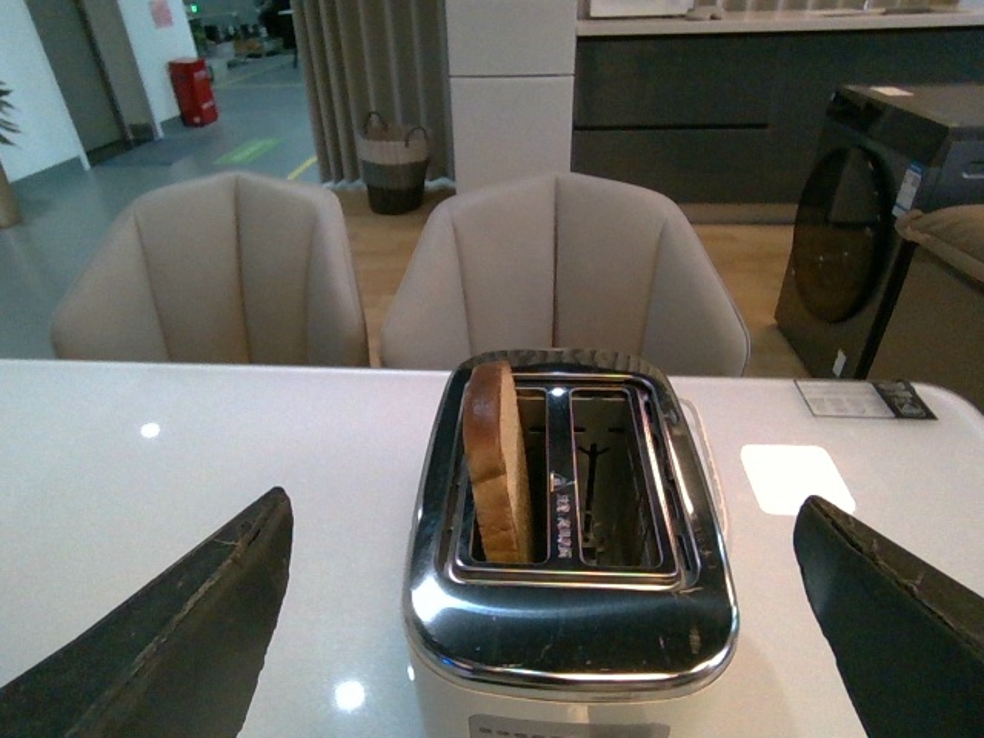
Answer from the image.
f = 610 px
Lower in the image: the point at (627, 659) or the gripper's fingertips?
The point at (627, 659).
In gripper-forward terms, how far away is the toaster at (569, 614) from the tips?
~3.9 inches.
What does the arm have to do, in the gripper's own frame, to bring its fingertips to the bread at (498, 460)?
Left by 0.2 inches / down by 4.5 inches / forward by 6.3 inches.
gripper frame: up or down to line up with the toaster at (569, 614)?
Down.
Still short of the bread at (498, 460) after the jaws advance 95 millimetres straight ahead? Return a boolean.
True
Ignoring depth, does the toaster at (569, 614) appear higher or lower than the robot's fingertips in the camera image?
Lower.
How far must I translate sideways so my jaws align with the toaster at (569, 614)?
Right by 1.0 inches.
